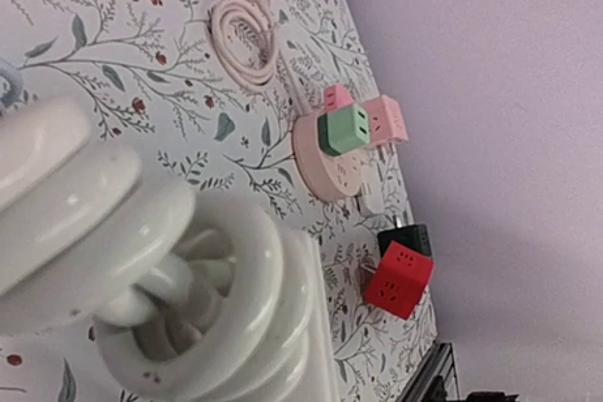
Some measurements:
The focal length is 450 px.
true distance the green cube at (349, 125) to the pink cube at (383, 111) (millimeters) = 172
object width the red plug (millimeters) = 57
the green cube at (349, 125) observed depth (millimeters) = 402
